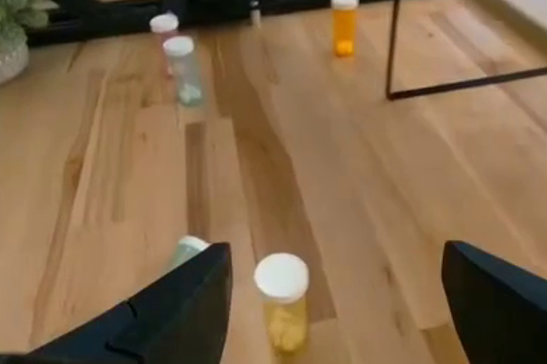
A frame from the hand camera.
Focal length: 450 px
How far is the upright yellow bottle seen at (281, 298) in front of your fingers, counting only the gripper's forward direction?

8.6 cm

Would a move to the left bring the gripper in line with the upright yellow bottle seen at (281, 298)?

yep

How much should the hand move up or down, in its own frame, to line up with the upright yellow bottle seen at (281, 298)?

7.2 cm down

